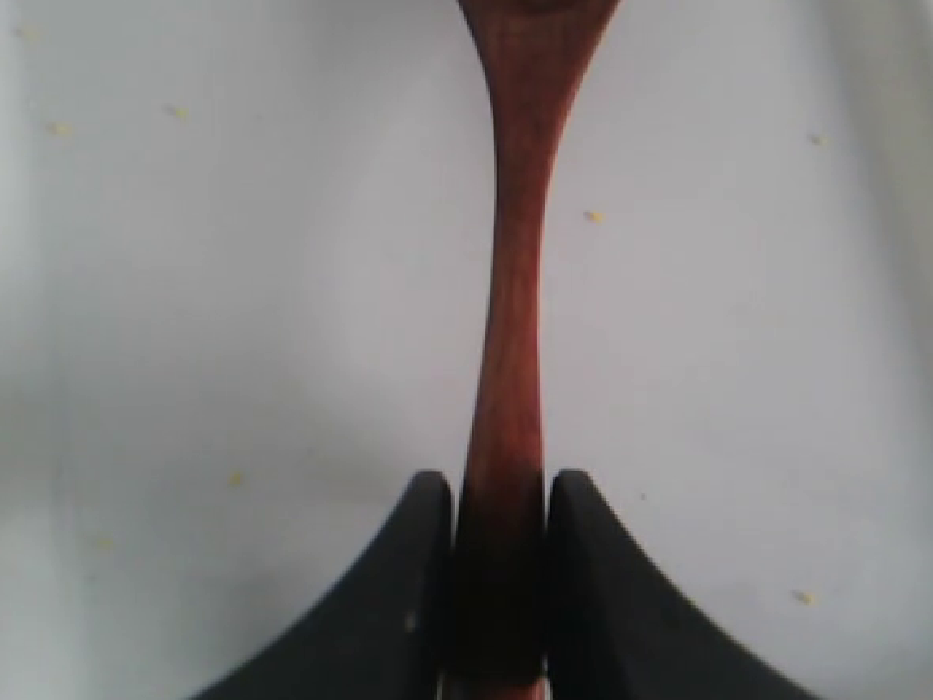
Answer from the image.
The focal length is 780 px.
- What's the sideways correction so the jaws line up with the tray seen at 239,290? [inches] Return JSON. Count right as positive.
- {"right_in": -1.9}
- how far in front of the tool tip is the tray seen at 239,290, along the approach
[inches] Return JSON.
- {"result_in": 1.5}
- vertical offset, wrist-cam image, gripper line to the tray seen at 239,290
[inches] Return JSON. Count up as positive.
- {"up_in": 1.0}
